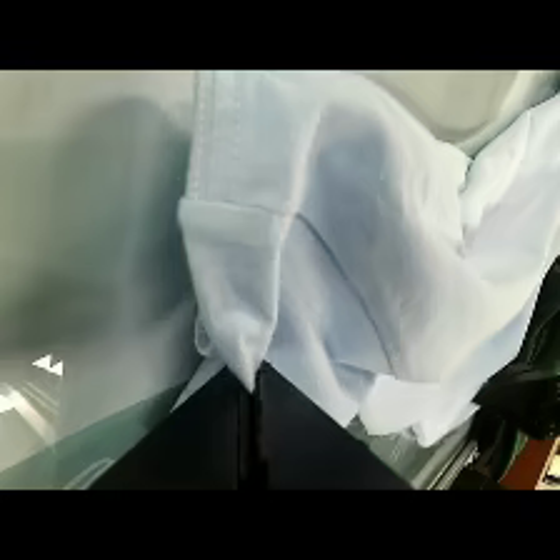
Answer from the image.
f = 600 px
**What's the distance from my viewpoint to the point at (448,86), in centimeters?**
About 29.4 cm.

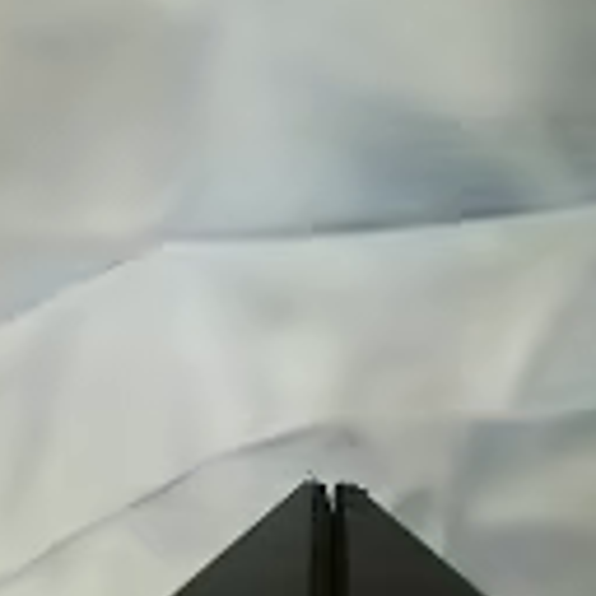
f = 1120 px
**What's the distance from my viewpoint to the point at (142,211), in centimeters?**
About 20.1 cm.

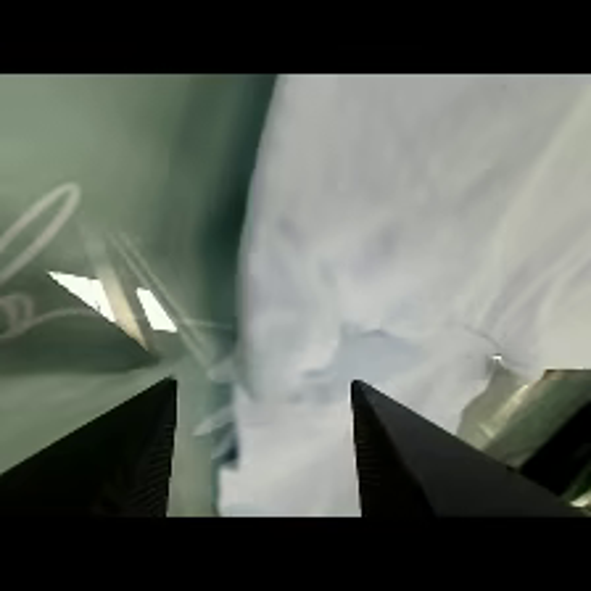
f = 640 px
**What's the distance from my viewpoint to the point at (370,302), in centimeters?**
About 22.9 cm.

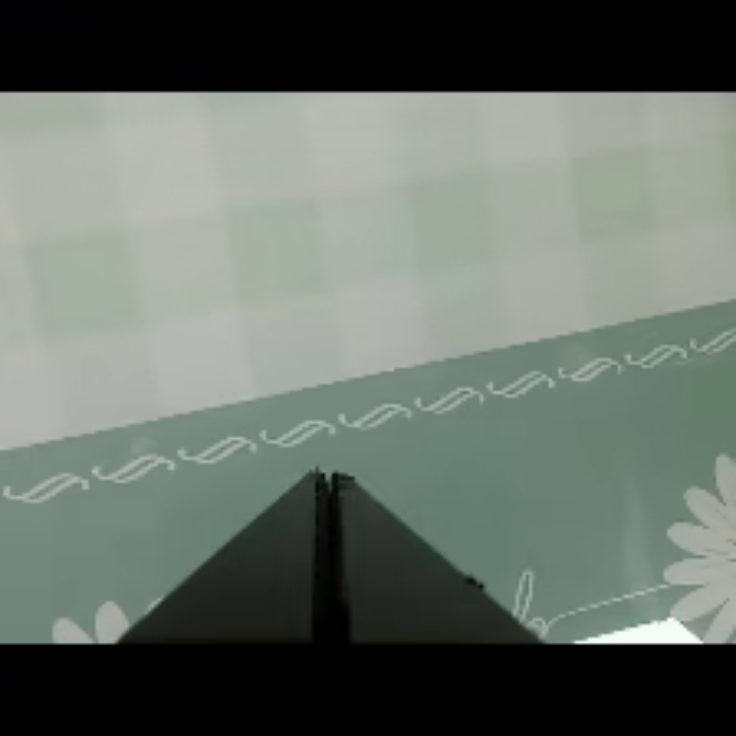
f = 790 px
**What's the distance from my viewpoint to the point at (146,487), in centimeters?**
About 32.3 cm.

